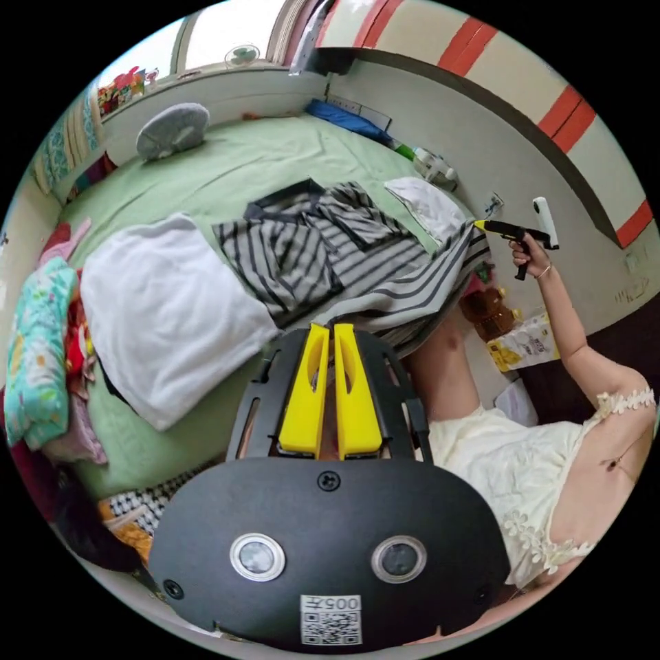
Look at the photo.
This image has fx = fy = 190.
Comparing the striped polo shirt at (x=330, y=247) and the spot at pixel (x=467, y=304), the more distant object is the spot at pixel (x=467, y=304).
The white folded cloth at (x=166, y=310) sits 26 cm from the camera.
The spot at pixel (x=345, y=243) has a depth from the camera of 54 cm.
From the camera, the spot at pixel (x=218, y=251) is more distant than the spot at pixel (x=258, y=310) by 9 cm.
The distance of the white folded cloth at (x=166, y=310) from the spot at pixel (x=293, y=167) is about 77 cm.
Seen from the camera, the spot at pixel (x=293, y=167) lies further off than the spot at pixel (x=318, y=300) by about 17 cm.
The spot at pixel (x=292, y=314) appears at a camera distance of 43 cm.
